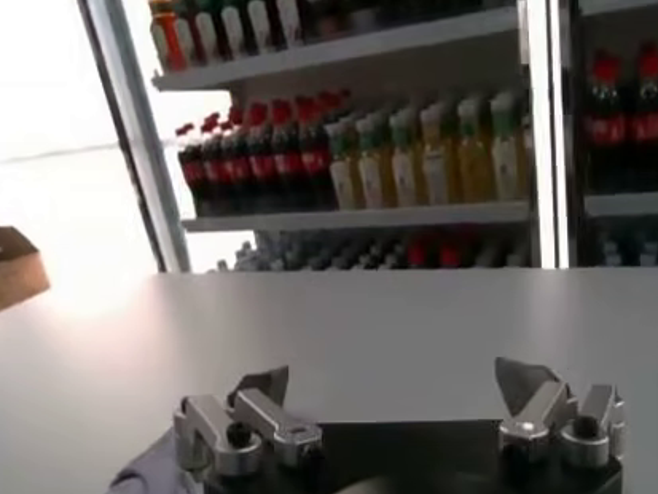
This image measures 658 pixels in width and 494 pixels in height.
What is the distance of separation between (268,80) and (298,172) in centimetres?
46.2

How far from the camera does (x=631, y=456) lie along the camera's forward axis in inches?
11.27

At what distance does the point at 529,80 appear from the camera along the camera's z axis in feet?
2.776

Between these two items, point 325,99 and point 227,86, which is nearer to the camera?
point 325,99

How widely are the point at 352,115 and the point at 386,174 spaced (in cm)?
17.4

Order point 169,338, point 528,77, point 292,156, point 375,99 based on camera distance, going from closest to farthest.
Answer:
1. point 169,338
2. point 528,77
3. point 292,156
4. point 375,99

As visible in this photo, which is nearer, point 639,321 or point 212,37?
point 639,321

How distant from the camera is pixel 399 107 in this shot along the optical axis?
1.370 meters

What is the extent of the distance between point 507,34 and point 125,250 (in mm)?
2026

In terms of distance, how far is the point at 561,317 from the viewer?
17.46 inches

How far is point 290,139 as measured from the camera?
1.239 metres

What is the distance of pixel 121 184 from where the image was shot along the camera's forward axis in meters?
2.473

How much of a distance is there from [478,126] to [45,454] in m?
0.902

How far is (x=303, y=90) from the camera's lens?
1.529 m

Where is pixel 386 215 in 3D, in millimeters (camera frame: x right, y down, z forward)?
(127, -68, 1152)

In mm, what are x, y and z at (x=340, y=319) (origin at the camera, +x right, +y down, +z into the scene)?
(12, 73, 530)

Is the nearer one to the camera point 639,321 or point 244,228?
point 639,321

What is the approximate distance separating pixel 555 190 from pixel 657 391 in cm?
61.0

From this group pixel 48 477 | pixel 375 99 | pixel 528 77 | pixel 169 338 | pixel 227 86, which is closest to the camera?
pixel 48 477

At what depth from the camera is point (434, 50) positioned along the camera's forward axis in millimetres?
1322

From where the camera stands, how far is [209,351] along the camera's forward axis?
0.526 metres

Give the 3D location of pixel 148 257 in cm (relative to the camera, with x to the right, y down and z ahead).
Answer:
(-83.3, 5.0, 255.9)

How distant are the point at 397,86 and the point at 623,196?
2.227ft
